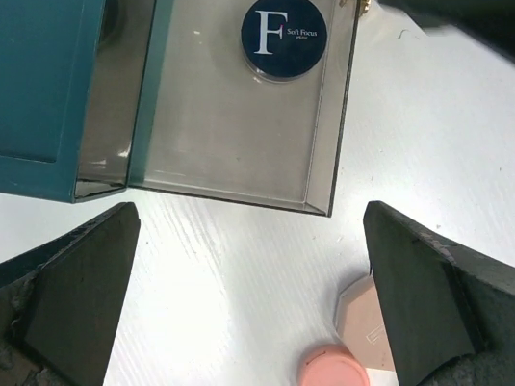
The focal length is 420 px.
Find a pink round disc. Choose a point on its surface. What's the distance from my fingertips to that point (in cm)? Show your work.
Where the fingertips would meet: pixel (250, 208), depth ≈ 14.9 cm
Pink round disc: pixel (335, 362), depth ≈ 31.6 cm
Ahead = object depth - fingertip depth = 31.6 - 14.9 = 16.7 cm
Right of the fingertips ≈ 6.3 cm
Down from the fingertips ≈ 13.9 cm
Distance = √(ahead² + right² + down²) = √(16.7² + 6.3² + 13.9²) = 22.6 cm
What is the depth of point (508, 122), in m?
0.339
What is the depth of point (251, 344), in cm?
32.9
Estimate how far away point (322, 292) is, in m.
0.331
